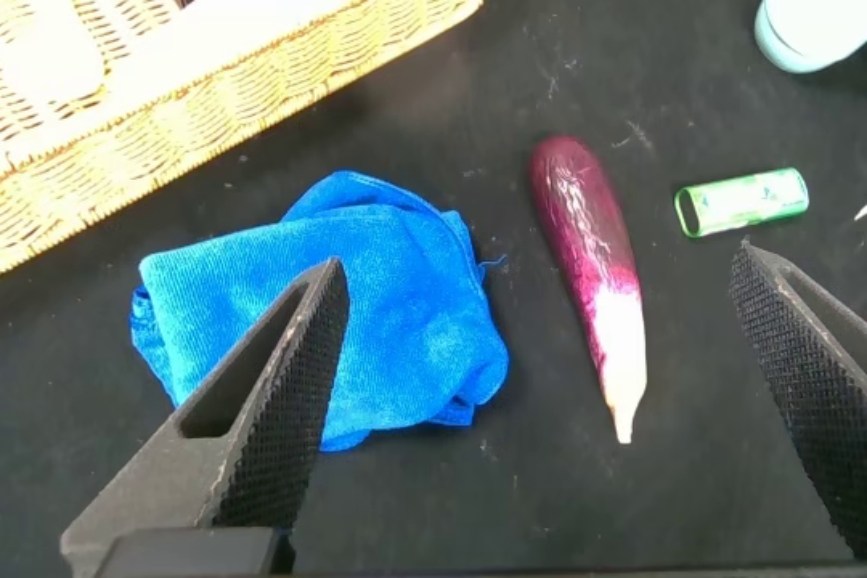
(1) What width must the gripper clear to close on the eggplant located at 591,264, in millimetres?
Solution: Approx. 35 mm.
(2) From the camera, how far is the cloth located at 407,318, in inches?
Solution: Approx. 9.7 in.
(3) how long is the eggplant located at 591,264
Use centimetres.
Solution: Approx. 15.1 cm.
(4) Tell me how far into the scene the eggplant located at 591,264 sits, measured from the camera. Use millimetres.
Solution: Approx. 275 mm.
